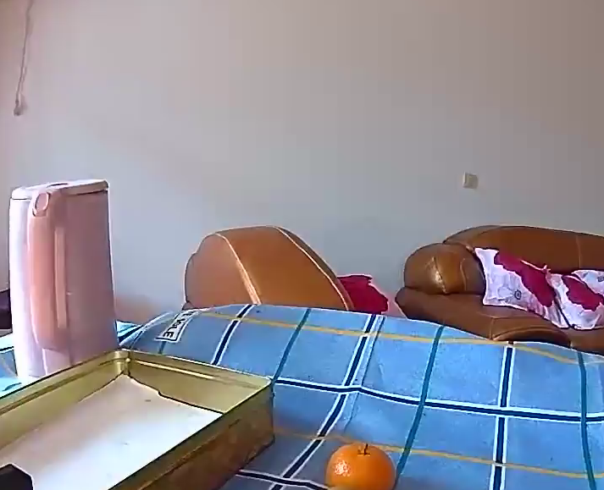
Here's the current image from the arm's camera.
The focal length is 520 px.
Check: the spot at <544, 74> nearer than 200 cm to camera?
No
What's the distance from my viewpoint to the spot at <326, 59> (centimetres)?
Approximately 271 cm.
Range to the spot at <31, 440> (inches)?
15 in from the camera.
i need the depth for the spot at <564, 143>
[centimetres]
The depth is 315 cm.
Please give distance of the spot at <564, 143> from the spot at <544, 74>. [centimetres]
Somewhere around 49 cm.
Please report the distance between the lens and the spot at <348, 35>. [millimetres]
I'd say 2720 mm.
